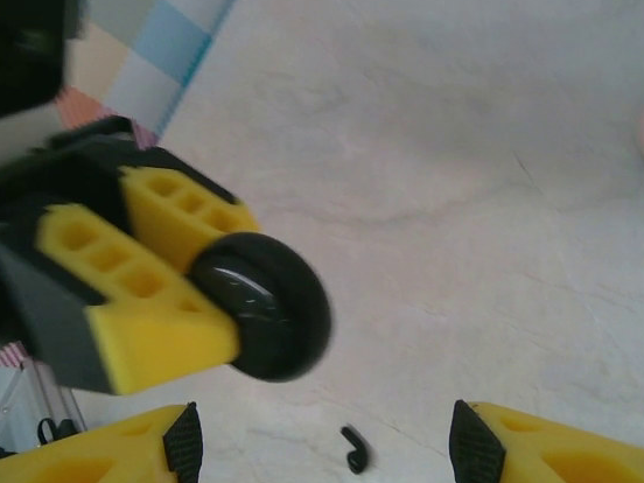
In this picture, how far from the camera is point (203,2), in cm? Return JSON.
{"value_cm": 69.7}
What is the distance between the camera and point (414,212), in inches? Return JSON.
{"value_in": 13.7}
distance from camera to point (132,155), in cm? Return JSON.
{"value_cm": 16.1}
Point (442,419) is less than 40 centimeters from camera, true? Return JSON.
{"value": true}
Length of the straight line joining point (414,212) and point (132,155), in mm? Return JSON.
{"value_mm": 231}
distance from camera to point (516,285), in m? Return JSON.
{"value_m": 0.282}
